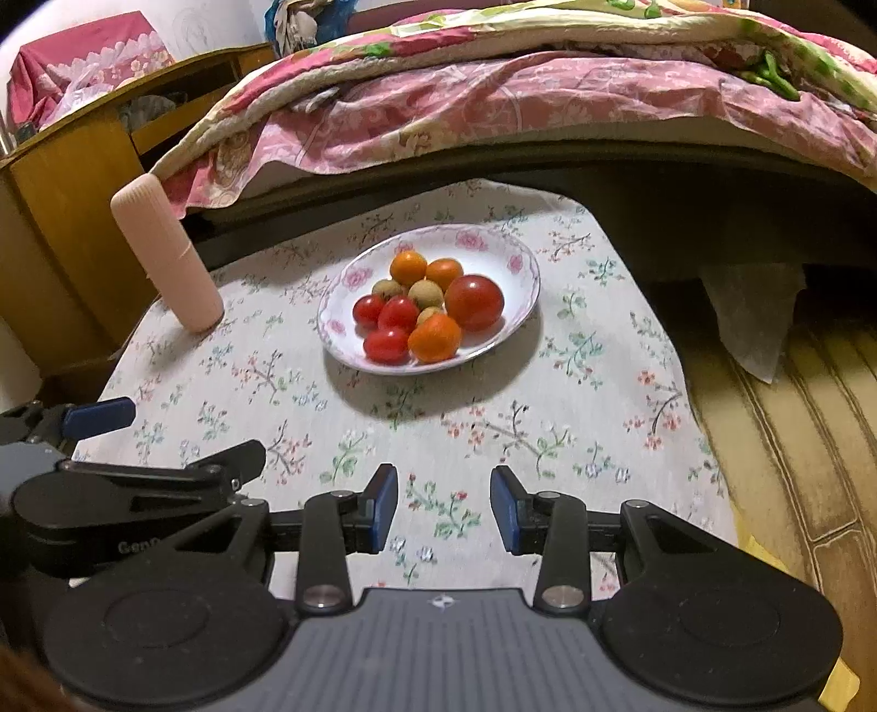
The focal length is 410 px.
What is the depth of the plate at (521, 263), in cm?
33.1
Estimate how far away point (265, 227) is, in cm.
45.1
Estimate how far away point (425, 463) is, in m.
0.264
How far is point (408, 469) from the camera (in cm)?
26.4
